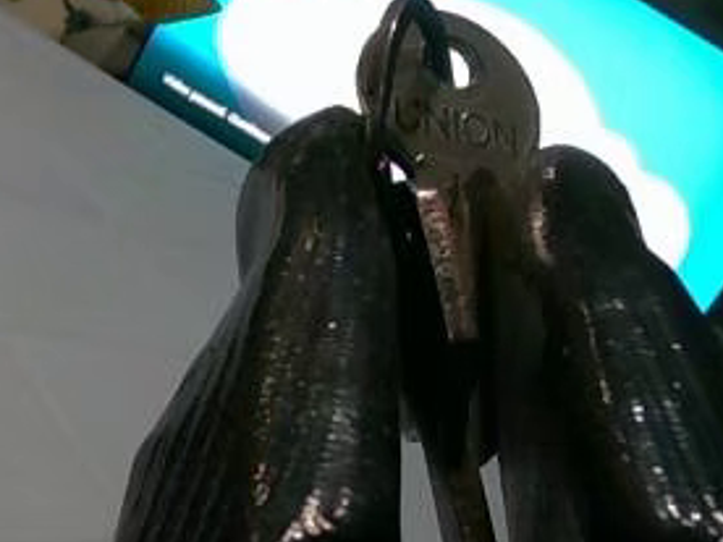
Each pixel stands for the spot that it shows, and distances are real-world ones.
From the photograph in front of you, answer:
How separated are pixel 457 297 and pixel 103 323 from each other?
348 mm

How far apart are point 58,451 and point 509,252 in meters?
0.276

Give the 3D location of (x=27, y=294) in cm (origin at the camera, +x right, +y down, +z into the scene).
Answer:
(-12.9, 0.9, 40.3)

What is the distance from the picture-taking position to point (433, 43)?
10.0 centimetres

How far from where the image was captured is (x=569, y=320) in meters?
0.071

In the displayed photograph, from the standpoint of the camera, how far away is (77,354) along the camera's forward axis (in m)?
0.386

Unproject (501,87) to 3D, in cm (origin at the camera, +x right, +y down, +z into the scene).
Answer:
(1.4, -1.8, 10.2)

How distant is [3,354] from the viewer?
358 millimetres

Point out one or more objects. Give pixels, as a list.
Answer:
- lit turquoise screen [616,43]

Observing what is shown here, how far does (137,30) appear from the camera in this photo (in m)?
1.259

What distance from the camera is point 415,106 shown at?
96 millimetres

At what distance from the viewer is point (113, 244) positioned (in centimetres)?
48.6

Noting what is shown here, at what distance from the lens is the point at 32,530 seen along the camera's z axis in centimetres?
29.3

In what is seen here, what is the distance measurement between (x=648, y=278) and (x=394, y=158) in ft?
0.086

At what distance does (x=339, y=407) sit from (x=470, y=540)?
0.076 ft
